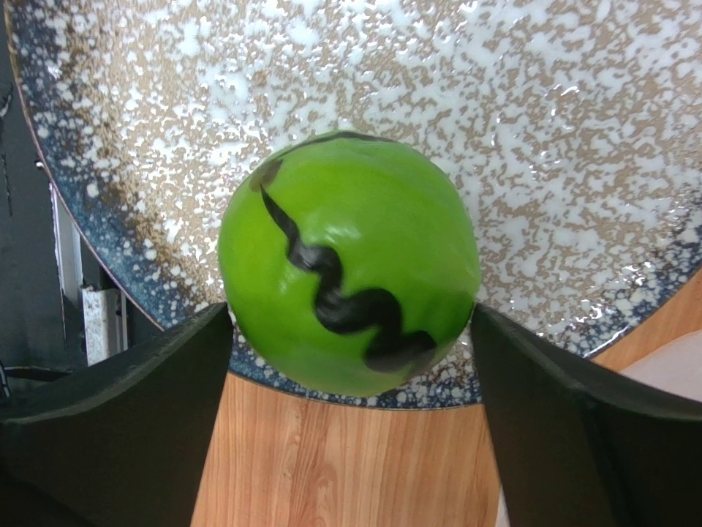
Prompt: I'm trying to tell which is farther from the camera, the spot at pixel x=126, y=315 or the spot at pixel x=548, y=222. Return JSON.
Response: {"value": "spot at pixel x=126, y=315"}

Prompt: Need depth of the spot at pixel x=152, y=194 from the camera. (Unit: centimetres) Return JSON.
Response: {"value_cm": 19.3}

Prompt: Say the depth of the spot at pixel x=187, y=47. (Unit: centimetres) Return JSON.
Response: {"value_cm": 17.3}

Prompt: The spot at pixel x=548, y=222 and the spot at pixel x=483, y=195: distance (centimetres)? Return JSON.
Response: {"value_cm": 3.0}

